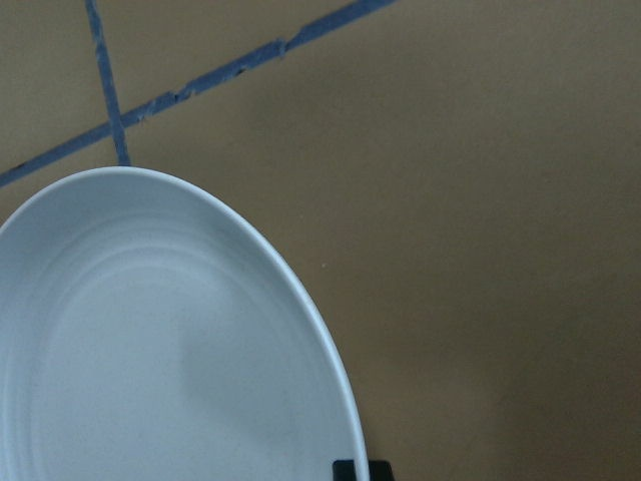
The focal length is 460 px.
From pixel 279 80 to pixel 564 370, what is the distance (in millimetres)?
205

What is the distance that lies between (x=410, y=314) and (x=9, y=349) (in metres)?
0.199

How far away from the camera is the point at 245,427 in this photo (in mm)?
190

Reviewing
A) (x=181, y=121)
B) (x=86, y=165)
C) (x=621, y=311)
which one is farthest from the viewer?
(x=86, y=165)

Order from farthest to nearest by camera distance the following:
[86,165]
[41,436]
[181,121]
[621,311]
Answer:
[86,165], [181,121], [41,436], [621,311]

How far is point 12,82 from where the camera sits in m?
0.347

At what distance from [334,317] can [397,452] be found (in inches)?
2.89

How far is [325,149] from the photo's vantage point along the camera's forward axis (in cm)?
25.1

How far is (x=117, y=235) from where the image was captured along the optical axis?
0.697ft

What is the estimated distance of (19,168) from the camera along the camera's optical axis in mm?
342

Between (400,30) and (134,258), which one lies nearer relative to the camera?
(134,258)

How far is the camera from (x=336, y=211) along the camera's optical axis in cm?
24.7

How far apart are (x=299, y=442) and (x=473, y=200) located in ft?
0.439

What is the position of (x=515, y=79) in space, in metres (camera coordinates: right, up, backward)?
(0.090, 0.074, -0.215)

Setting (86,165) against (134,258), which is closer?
(134,258)

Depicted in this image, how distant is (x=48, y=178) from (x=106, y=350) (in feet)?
0.590

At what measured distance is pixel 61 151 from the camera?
1.068ft

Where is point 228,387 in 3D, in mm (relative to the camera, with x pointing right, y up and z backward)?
(-39, -62, -192)

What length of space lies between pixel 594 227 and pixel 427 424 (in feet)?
0.393

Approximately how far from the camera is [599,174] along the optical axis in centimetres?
20.2

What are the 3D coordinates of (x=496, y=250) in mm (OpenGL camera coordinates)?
(82, -5, -218)

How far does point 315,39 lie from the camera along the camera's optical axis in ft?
0.832
